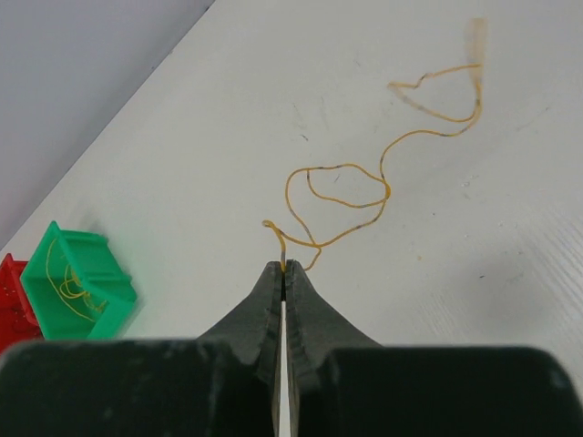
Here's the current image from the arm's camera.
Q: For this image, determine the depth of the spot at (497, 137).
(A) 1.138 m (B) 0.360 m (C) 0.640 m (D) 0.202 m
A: B
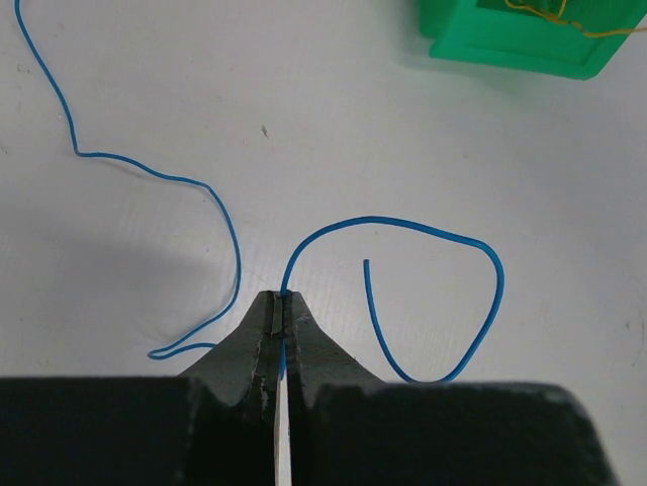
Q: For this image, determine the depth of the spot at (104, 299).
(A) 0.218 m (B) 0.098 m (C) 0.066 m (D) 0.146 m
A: A
